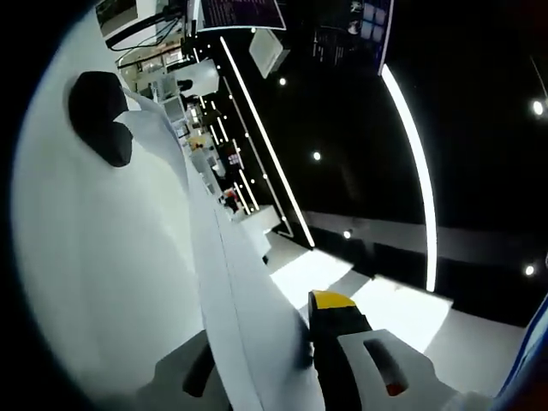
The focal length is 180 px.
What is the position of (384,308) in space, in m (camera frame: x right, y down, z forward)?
(1.573, 1.693, 2.340)

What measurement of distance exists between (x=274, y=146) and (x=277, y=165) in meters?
0.48

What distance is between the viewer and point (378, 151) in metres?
2.11

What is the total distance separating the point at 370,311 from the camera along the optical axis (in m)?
2.42

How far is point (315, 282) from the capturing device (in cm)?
367.2

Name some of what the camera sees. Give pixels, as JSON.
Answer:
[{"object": "dark blot", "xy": [101, 116]}, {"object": "papers", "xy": [231, 282]}]

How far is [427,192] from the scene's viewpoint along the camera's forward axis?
4.674 ft

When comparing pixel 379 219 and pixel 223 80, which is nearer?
pixel 379 219

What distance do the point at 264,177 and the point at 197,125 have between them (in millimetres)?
2952

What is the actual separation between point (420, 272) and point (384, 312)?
0.88 metres

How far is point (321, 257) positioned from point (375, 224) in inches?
85.50

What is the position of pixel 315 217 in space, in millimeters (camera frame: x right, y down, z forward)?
(621, 279, 4330)

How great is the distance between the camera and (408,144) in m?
1.69

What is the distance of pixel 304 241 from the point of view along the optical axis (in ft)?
17.88

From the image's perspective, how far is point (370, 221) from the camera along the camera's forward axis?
2831 millimetres

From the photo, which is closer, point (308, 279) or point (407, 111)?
point (407, 111)

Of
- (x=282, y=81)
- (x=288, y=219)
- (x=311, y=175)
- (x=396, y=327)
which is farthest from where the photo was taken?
(x=288, y=219)

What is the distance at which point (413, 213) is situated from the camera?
201.8 cm
